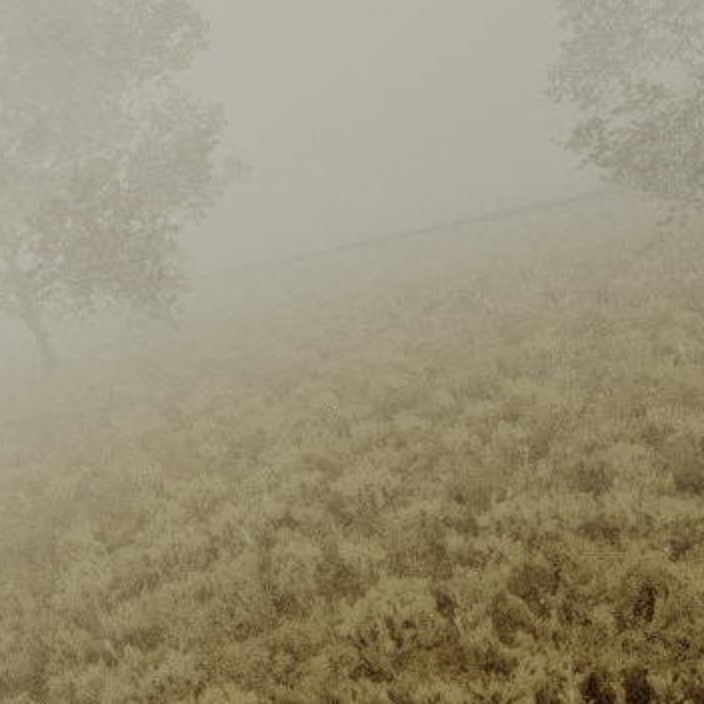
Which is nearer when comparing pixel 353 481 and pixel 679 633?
pixel 679 633

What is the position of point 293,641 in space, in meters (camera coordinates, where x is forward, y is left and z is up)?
(5.18, 0.51, -2.45)

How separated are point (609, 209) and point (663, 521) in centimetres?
2473

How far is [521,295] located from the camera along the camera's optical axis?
1543 cm

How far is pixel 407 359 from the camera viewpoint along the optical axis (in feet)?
42.7

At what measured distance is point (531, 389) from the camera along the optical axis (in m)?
9.61

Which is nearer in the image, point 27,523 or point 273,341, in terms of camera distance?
point 27,523

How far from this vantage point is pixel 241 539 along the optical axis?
7.02 metres

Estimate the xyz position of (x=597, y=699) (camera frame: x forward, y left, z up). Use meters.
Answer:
(4.64, -1.69, -2.47)

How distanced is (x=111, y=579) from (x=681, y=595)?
507 cm

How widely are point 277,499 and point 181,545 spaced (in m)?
1.35

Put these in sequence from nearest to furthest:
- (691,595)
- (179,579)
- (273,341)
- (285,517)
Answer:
(691,595) → (179,579) → (285,517) → (273,341)

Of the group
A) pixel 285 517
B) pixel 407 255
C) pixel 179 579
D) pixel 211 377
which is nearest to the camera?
pixel 179 579

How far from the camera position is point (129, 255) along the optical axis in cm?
1529

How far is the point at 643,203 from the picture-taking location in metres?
28.7

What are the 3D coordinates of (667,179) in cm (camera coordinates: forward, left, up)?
(1727, -724, 396)

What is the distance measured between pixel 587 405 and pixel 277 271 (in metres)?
26.2

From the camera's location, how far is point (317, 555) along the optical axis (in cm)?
612

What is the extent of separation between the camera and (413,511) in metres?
6.78

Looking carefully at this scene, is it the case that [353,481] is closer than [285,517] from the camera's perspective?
Yes

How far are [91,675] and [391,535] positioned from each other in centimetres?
315

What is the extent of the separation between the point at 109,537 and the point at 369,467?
3455 millimetres
